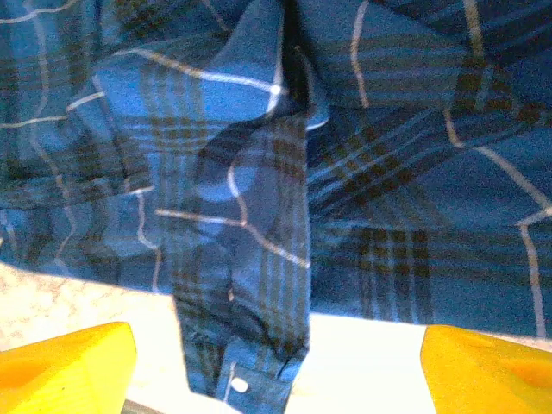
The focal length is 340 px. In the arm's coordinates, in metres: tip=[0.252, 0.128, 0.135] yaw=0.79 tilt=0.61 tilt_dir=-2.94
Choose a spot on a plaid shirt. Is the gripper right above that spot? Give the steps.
Plaid shirt: at (265, 161)
Where the gripper would land: (379, 256)
Offset right in the picture ≈ -0.059 m
Offset up in the picture ≈ 0.053 m
Picture right, in the arm's axes = (cos(yaw), sin(yaw)) = (cos(0.79), sin(0.79)) = (0.704, 0.710)
Picture up, in the arm's axes = (-sin(yaw), cos(yaw)) = (-0.710, 0.704)
Move = offset right × picture right + offset up × picture up = -0.059 × (0.704, 0.710) + 0.053 × (-0.710, 0.704) = (-0.079, -0.005) m
Goal = tip + move = (0.252, 0.128) + (-0.079, -0.005) = (0.173, 0.123) m
Length of the move = √((-0.079)² + (-0.005)²) = 0.079 m
Lined up (within 0.02 m)? 0.079 ≥ 0.02, so no
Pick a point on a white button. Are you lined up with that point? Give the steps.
White button: at (238, 384)
Where the gripper would land: (379, 256)
Offset right in the picture ≈ -0.099 m
Offset up in the picture ≈ -0.111 m
Picture right, in the arm's axes = (cos(yaw), sin(yaw)) = (cos(0.79), sin(0.79)) = (0.704, 0.710)
Picture up, in the arm's axes = (-sin(yaw), cos(yaw)) = (-0.710, 0.704)
Move = offset right × picture right + offset up × picture up = -0.099 × (0.704, 0.710) + (-0.111) × (-0.710, 0.704) = (0.009, -0.148) m
Goal = tip + move = (0.252, 0.128) + (0.009, -0.148) = (0.261, -0.020) m
Length of the move = √(0.009² + (-0.148)²) = 0.148 m
Lined up (within 0.02 m)? 0.148 ≥ 0.02, so no
